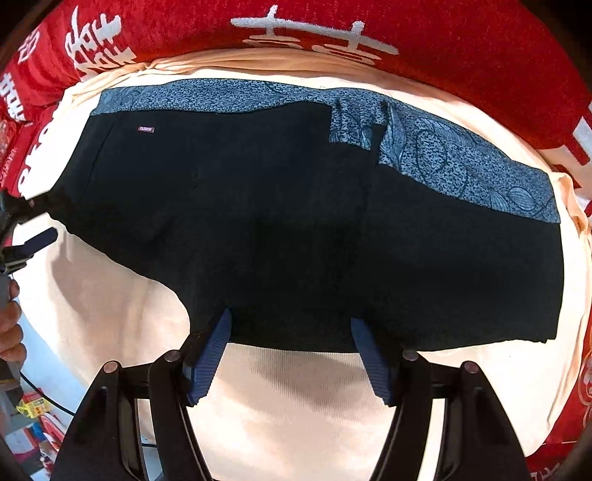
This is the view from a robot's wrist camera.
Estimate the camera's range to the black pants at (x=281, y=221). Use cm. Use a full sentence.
The distance between the camera and the black pants at (x=281, y=221) comes out to 14.7 centimeters.
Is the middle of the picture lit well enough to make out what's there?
Yes, the middle of the picture is brightly lit and easy to make out.
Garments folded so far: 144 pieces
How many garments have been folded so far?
144 pieces
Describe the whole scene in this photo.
A black garment with a blue patterned band lies spread out on a cream-coloured cloth. Red fabric with white characters is behind it, and dark gripper fingers reach in from the bottom edge. At the left, part of a hand and another dark device can be seen.
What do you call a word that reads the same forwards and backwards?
A word that reads the same both ways is called a palindrome.
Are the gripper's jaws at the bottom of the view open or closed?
Open
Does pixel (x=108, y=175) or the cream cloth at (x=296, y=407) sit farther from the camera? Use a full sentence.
Looking at pixel (x=108, y=175) and the cream cloth at (x=296, y=407), the one further back is pixel (x=108, y=175).
